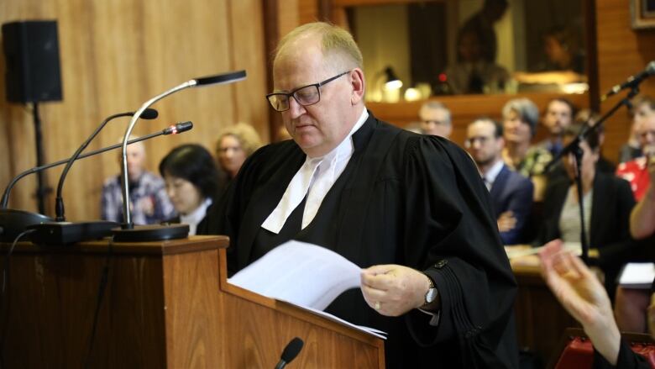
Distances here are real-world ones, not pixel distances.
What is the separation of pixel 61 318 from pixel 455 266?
3.18 feet

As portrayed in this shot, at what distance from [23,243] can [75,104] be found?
5411 mm

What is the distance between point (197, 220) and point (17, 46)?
2.30 m

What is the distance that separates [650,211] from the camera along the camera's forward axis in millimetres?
4598

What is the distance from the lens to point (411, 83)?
30.4 ft

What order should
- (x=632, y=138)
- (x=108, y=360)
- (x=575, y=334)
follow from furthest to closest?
(x=632, y=138) > (x=575, y=334) > (x=108, y=360)

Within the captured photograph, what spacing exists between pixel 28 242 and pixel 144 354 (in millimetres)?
464

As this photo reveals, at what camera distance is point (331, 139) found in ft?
8.73

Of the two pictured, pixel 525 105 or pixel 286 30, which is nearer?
pixel 525 105

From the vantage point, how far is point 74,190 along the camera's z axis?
729 cm

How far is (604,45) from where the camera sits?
8055 mm

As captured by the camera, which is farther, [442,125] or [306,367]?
[442,125]

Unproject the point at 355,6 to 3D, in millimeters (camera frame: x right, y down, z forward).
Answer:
(284, -1794, 9258)

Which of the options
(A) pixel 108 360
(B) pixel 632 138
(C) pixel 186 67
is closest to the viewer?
(A) pixel 108 360

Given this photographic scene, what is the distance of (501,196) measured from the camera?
5.97 meters

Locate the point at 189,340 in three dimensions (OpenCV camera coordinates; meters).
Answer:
(-0.27, 0.31, 1.81)

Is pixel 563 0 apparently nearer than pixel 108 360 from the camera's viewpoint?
No

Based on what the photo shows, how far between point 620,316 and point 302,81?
250 centimetres

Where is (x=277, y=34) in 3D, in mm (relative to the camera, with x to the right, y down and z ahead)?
(-493, -1483, 9062)

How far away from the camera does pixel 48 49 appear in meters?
6.68

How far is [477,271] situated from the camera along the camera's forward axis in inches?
93.4

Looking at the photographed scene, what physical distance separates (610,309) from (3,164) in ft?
17.9

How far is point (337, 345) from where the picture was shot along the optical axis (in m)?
2.15
